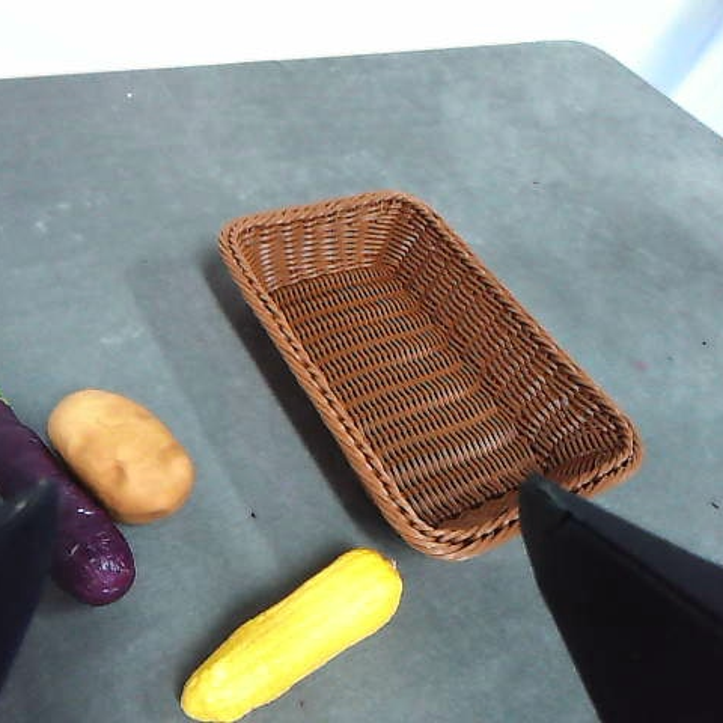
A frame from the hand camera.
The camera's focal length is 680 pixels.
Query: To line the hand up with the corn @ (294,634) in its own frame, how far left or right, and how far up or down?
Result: 1 mm right, 180 mm down
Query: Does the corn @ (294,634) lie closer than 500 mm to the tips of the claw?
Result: Yep
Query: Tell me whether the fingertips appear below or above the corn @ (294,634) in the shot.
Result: Above
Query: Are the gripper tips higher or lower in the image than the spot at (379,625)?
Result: Higher
